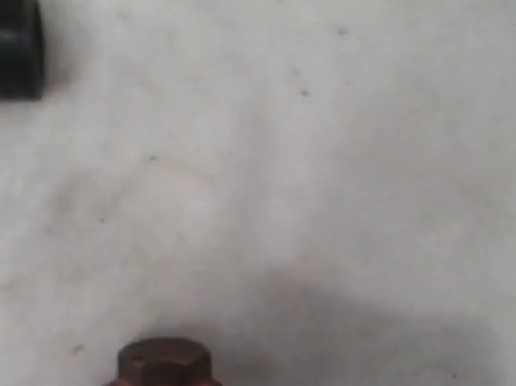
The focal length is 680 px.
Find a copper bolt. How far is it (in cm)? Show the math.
Pixel: (163, 381)
Edges: (113, 380), (211, 376)
Apparent size = √((211 − 113)² + (380 − 376)²) = 98 px
True size ≈ 1.6 cm
Distance from the camera = focal length × true size / apparent size = 680 × 1.6 / 98 = 11.1 cm
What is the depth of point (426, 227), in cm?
12.6
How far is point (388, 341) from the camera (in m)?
0.127
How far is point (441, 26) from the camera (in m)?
0.124
